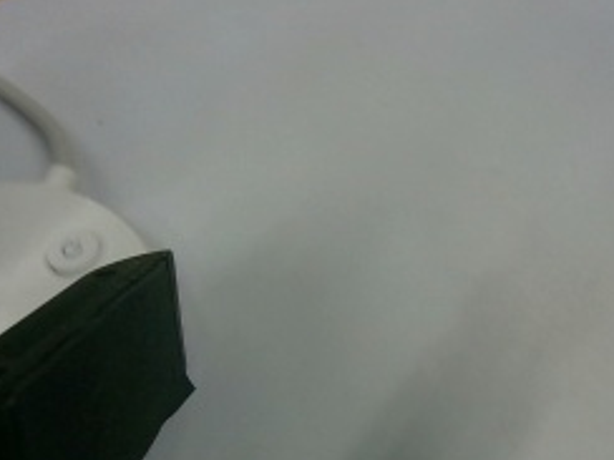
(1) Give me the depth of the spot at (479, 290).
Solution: Around 20.5cm.
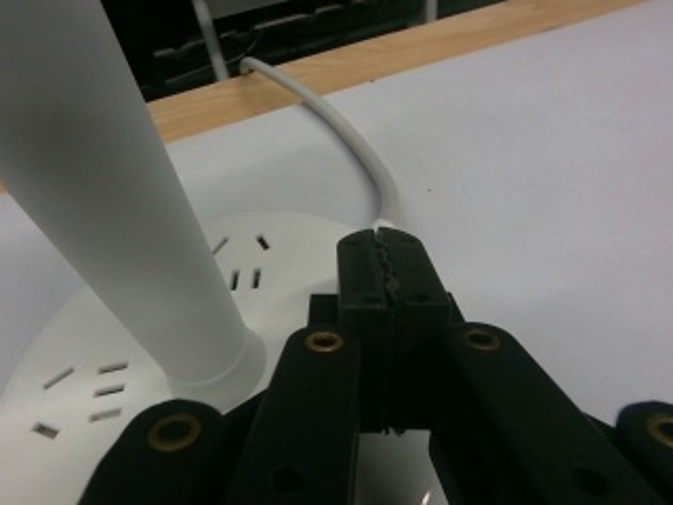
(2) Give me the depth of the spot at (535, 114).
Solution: Around 22.1cm.
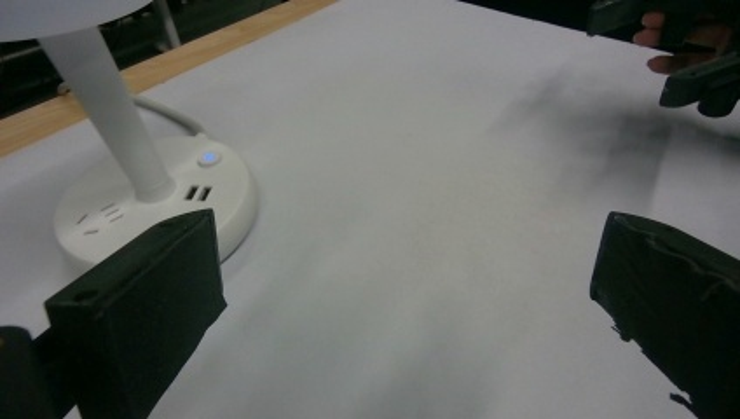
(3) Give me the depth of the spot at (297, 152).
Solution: Around 31.5cm.
